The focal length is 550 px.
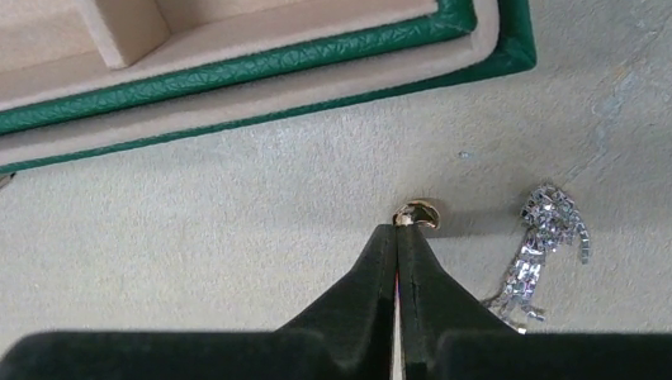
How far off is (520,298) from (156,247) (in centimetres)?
11.2

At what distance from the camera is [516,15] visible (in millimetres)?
62

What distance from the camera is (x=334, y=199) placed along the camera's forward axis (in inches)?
6.04

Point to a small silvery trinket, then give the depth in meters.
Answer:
(540, 247), 0.147 meters

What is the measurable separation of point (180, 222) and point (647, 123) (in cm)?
13.1

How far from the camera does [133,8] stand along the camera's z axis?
83mm

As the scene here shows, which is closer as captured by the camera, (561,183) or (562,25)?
(562,25)

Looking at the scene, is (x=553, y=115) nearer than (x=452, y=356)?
No

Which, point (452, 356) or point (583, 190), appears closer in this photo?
point (452, 356)

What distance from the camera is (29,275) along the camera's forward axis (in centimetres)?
19.7

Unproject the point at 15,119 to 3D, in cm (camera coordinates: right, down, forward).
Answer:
(-4.6, -1.0, 8.5)

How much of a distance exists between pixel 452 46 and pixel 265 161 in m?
0.094

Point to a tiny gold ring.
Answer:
(417, 212)

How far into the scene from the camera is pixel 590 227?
140 millimetres

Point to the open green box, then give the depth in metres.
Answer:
(483,19), 0.060 metres

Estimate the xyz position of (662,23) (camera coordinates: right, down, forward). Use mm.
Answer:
(70, -36, 110)

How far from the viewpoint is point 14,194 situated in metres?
0.178

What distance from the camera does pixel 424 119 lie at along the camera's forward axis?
13.5 cm

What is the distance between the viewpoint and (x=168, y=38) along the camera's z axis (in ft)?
0.292

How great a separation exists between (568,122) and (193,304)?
0.430 feet
